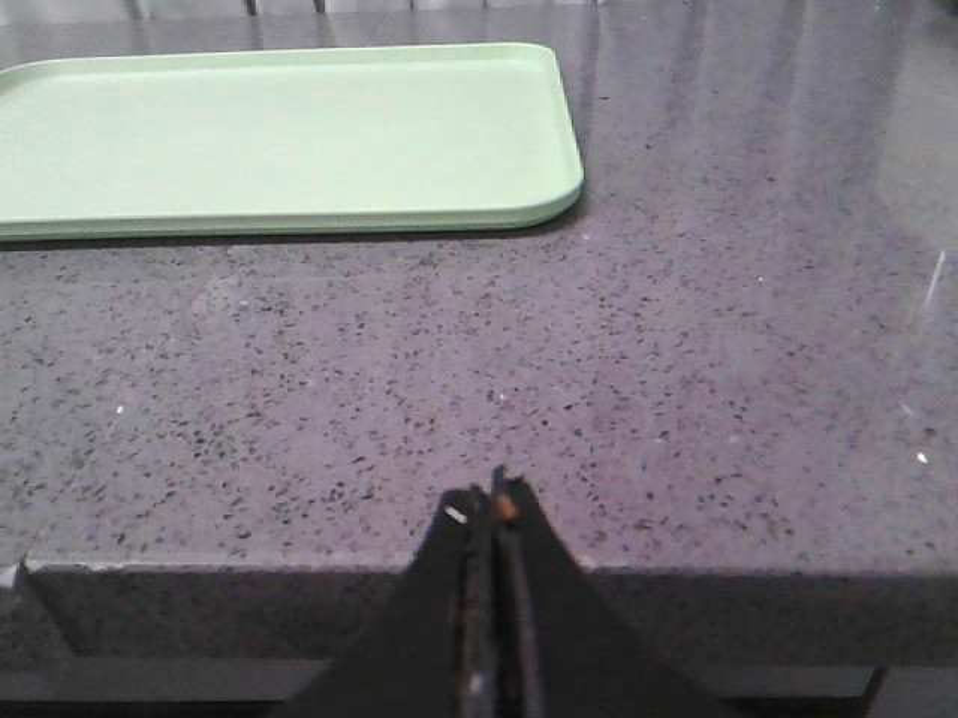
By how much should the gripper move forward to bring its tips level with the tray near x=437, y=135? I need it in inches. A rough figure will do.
Estimated 12in.
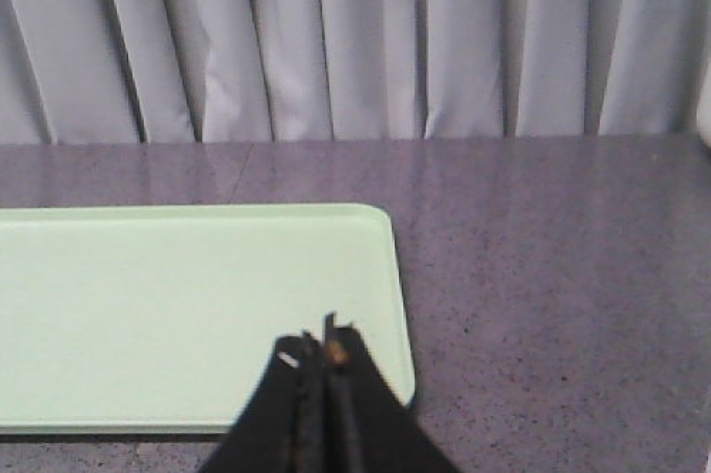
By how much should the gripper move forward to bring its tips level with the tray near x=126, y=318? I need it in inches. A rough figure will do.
Estimated 12in.
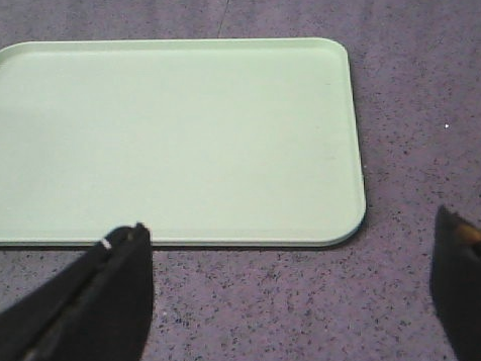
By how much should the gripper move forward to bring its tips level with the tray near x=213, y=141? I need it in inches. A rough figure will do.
Estimated 12in.
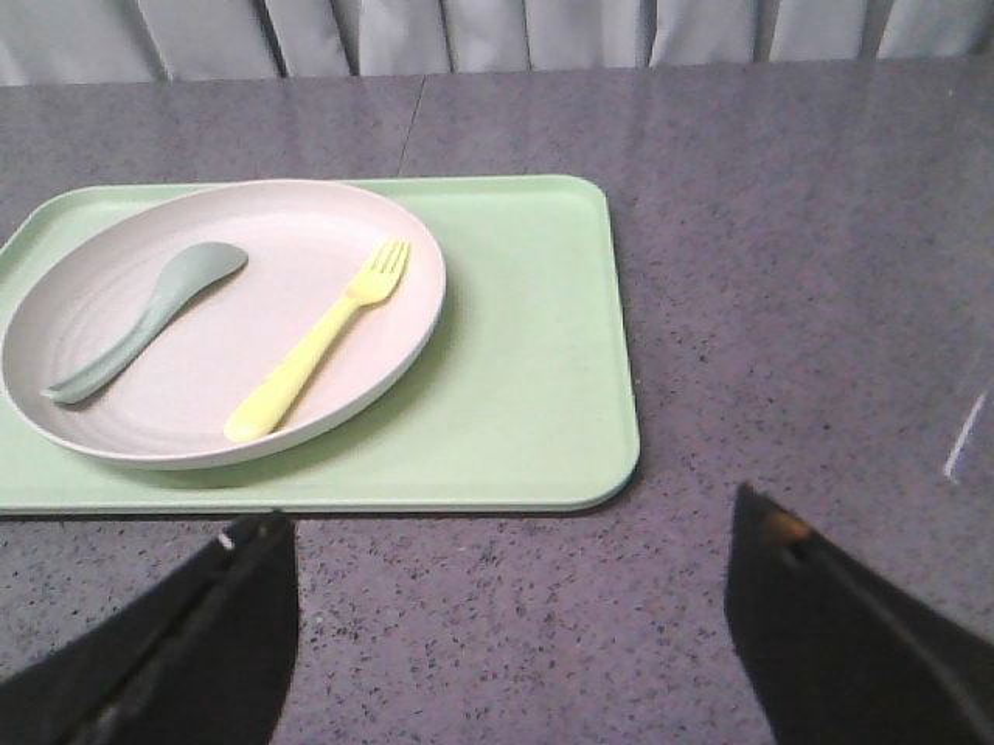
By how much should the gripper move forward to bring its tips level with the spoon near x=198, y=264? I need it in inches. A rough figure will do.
Estimated 13in.
